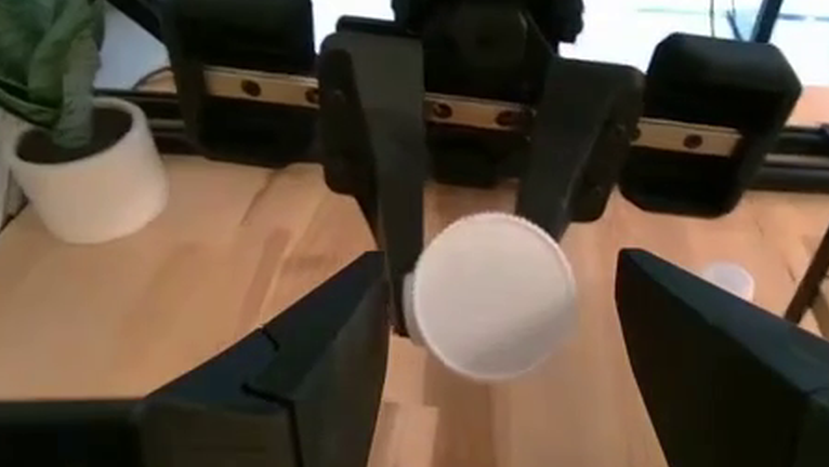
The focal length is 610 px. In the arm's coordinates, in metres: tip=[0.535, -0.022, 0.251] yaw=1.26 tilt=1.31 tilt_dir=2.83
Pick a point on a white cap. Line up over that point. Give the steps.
White cap: pixel (491, 283)
Spot straight below the gripper: (516, 273)
Offset right in the picture ≈ -0.004 m
Offset up in the picture ≈ -0.007 m
Picture right, in the arm's axes = (cos(yaw), sin(yaw)) = (cos(1.26), sin(1.26)) = (0.306, 0.952)
Picture up, in the arm's axes = (-sin(yaw), cos(yaw)) = (-0.952, 0.306)
Move = offset right * picture right + offset up * picture up = -0.004 * (0.306, 0.952) + (-0.007) * (-0.952, 0.306) = (0.005, -0.006) m
Target = tip + move = (0.535, -0.022) + (0.005, -0.006) = (0.540, -0.028) m
Length of the move = sqrt(0.005^2 + (-0.006)^2) = 0.008 m
Lined up before the move (within 0.02 m)? 0.008 < 0.02, so yes
